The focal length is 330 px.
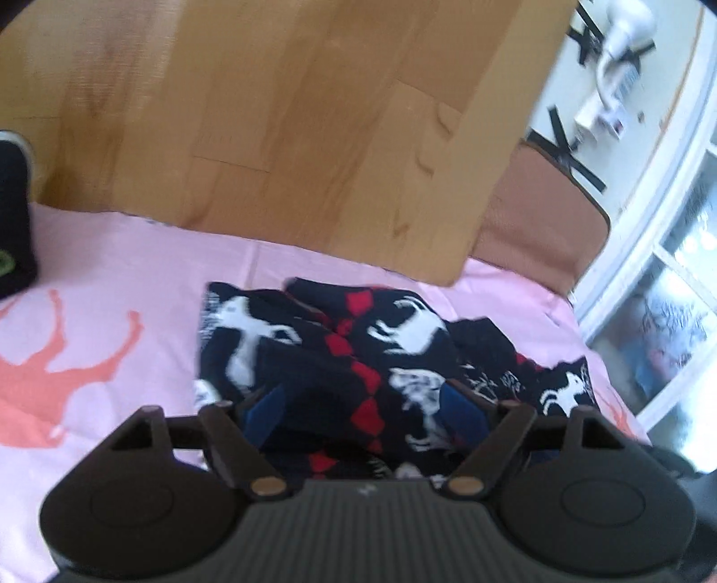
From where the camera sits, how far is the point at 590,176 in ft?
1.38

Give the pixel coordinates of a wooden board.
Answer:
(291, 120)

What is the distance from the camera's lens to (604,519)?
40 millimetres

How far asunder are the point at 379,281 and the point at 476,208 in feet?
0.51

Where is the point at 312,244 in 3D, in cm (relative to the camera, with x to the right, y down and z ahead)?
(-6.1, -6.9, 37.2)

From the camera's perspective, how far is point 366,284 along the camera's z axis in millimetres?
363

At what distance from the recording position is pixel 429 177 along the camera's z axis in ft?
1.17

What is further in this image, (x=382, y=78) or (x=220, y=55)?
(x=382, y=78)

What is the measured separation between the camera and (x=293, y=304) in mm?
235

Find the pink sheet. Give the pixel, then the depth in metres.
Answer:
[112, 287], 0.195 metres

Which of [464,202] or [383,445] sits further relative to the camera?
[464,202]

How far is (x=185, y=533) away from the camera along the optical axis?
0.04 m

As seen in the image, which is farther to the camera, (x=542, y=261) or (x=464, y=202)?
(x=542, y=261)

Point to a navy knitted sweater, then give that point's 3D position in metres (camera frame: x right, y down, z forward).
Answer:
[358,354], at (-0.005, 0.033, 0.225)

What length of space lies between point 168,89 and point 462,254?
39.3 centimetres

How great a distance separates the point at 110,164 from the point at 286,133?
0.624ft

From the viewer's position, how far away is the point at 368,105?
0.954 feet

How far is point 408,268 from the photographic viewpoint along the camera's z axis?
0.42 m

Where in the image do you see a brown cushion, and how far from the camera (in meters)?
[537,224], 0.435 meters

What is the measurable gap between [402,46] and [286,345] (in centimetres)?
29.6

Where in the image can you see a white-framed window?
(663, 287)

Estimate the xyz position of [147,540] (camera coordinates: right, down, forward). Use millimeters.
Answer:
(-37, 40, 37)
